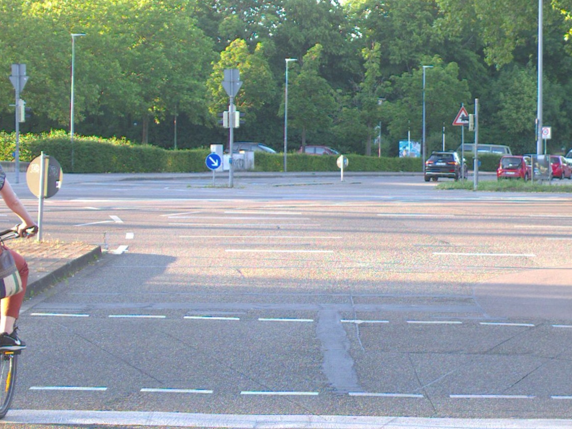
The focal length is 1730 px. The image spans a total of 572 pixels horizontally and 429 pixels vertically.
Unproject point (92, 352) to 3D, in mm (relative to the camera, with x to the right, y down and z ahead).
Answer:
(-1475, 1050, 13318)

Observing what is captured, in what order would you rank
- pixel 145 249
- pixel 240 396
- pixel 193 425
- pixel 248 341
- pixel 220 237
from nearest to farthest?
1. pixel 193 425
2. pixel 240 396
3. pixel 248 341
4. pixel 145 249
5. pixel 220 237

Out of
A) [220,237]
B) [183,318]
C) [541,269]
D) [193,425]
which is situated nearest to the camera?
[193,425]

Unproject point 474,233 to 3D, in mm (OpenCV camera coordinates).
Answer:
(3199, 320, 29337)

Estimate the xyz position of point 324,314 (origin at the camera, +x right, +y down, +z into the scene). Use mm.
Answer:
(373, 952, 16556)

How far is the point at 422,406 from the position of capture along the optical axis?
11.1m

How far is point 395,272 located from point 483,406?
35.9 ft

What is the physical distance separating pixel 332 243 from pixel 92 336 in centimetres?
1249

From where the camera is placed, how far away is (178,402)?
10984mm

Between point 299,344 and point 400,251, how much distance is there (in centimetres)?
1133

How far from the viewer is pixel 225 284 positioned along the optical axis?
19.4 m

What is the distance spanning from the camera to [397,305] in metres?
17.7

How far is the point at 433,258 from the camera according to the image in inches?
972

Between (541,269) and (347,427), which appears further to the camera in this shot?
(541,269)

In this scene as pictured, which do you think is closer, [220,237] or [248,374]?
[248,374]

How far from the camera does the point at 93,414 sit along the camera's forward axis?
410 inches

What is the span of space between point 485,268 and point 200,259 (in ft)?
12.6

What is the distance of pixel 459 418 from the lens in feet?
34.9

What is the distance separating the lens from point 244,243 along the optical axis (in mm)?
26397

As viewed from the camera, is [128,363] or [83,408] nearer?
[83,408]

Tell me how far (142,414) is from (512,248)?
16.7 m

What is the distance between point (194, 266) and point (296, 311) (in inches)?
236

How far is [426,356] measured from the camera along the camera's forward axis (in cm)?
1373
